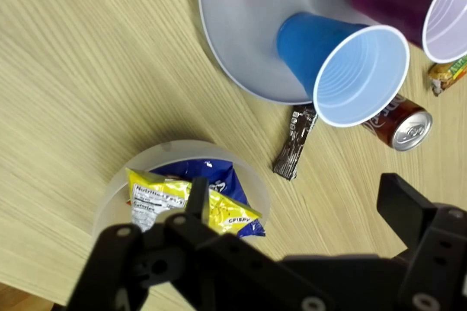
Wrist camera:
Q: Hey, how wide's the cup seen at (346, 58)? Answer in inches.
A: 4.3 in
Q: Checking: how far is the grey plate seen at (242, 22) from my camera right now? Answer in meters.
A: 0.329 m
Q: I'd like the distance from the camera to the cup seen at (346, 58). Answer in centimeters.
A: 33.2 cm
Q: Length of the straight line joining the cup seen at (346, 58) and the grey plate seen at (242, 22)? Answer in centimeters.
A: 11.5 cm
